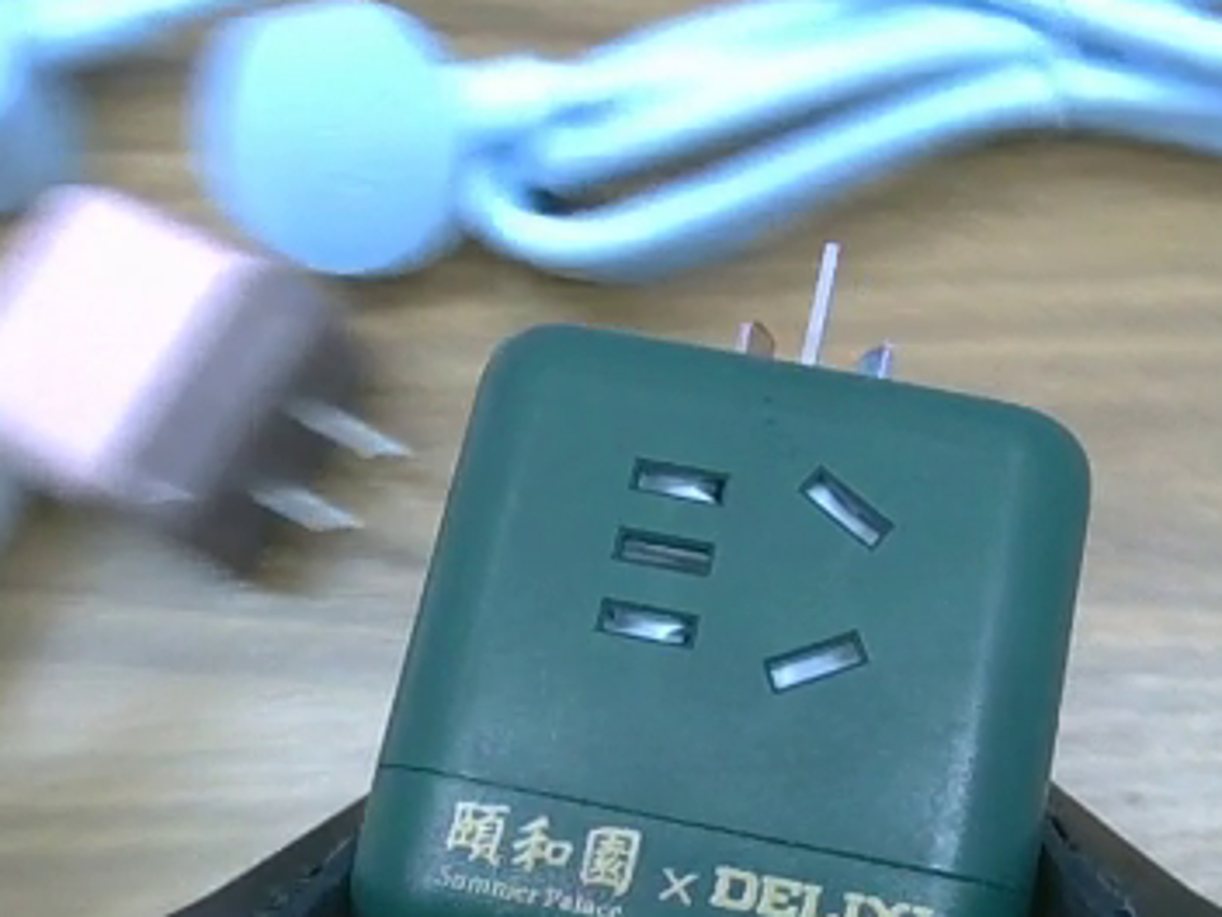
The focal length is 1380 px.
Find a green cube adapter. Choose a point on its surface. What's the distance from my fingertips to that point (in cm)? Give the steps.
Where the fingertips would meet: pixel (712, 817), depth ≈ 14.9 cm
Green cube adapter: pixel (720, 741), depth ≈ 11.1 cm
Forward = object depth - fingertip depth = 11.1 - 14.9 = -3.8 cm
Right of the fingertips ≈ 0.2 cm
Down from the fingertips ≈ -1.1 cm
Distance = √(forward² + right² + down²) = √((-3.8)² + 0.2² + (-1.1)²) = 4.0 cm
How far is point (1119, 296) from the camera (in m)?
0.215
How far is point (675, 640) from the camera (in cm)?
11.3
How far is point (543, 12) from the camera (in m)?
0.228
